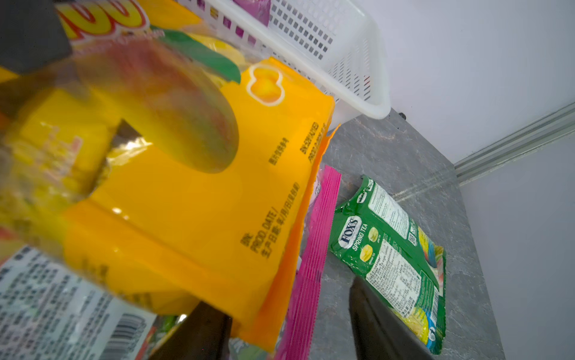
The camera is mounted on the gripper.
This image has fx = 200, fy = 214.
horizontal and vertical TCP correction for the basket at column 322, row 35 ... Right by 2.2 inches; up by 5.3 inches
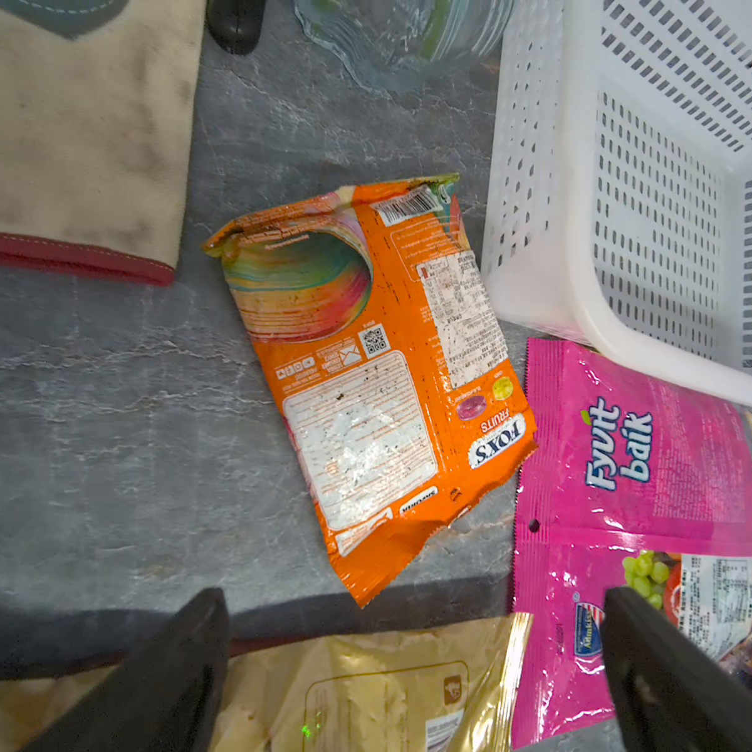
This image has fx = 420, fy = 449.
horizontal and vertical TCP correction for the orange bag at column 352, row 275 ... Left by 1.0 inches; up by 1.5 inches
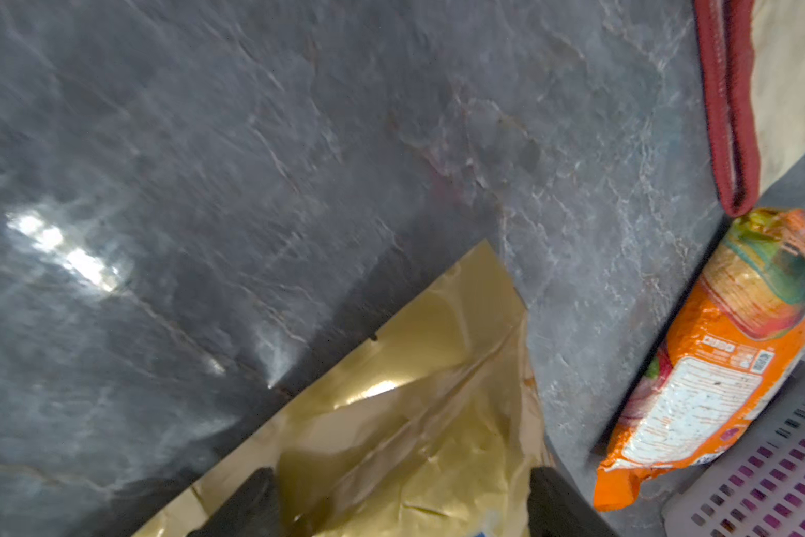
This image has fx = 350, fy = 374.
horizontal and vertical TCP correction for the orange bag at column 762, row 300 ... Right by 6.7 inches; up by 0.4 inches
